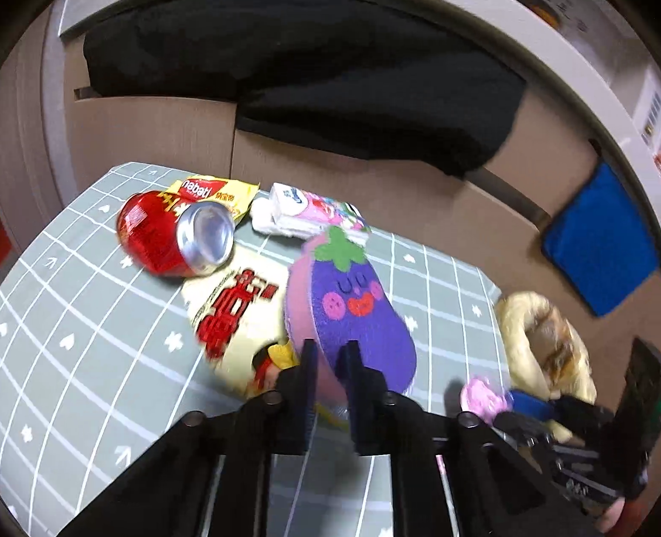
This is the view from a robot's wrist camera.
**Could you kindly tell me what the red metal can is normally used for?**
Holding a drink

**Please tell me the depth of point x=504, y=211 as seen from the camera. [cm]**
28.4cm

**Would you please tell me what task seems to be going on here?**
Picking up items from a table

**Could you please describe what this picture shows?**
A black robotic gripper reaches over a round table with a grey-green checked cloth, where a red can, some packets and a smiling purple eggplant-shaped item are gathered.

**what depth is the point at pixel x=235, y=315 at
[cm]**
17.3cm

